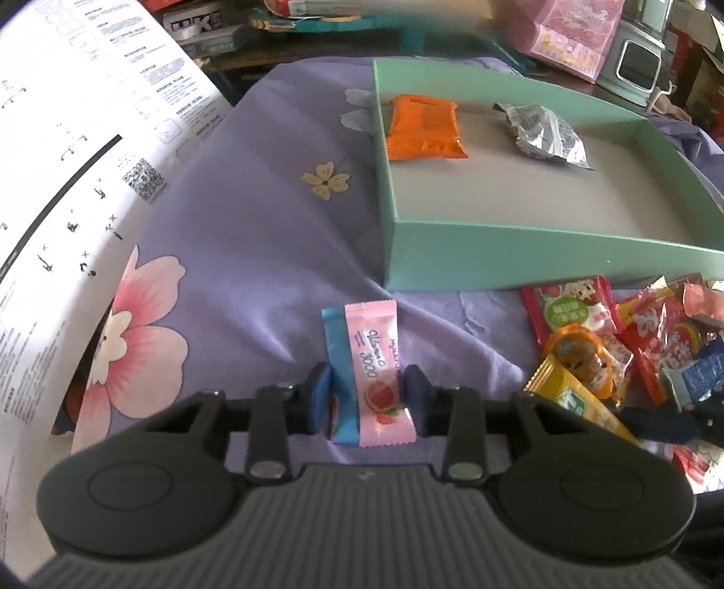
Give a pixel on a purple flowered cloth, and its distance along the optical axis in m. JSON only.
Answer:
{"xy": [254, 236], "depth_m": 0.218}

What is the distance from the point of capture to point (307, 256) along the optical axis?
0.208 meters

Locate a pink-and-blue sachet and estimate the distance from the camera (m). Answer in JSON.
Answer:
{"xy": [369, 376], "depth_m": 0.146}

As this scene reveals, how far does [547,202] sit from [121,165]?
16.99 inches

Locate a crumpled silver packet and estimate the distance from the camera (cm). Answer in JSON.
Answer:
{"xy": [543, 136], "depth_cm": 27.1}

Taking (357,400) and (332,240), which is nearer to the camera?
(357,400)

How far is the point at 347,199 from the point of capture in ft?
0.775

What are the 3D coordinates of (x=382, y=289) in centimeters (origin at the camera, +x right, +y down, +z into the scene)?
(0.9, -0.1, 19.1)

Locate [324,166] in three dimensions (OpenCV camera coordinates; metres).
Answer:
(-0.033, -0.099, 0.256)

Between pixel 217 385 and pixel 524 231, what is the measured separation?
0.592ft

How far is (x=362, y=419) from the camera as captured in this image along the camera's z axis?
14.2 centimetres

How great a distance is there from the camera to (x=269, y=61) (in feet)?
1.376

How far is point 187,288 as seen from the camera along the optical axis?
197mm

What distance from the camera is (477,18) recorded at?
36.4cm

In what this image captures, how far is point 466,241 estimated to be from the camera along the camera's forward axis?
0.161 metres

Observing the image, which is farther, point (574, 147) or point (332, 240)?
point (574, 147)

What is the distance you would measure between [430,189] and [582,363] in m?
0.164

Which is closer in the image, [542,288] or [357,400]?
[357,400]

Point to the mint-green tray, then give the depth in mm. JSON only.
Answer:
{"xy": [521, 258], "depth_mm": 173}

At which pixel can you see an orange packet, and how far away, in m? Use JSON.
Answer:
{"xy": [426, 127], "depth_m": 0.259}

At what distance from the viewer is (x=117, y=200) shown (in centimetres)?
27.7

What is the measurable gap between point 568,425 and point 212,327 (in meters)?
0.181
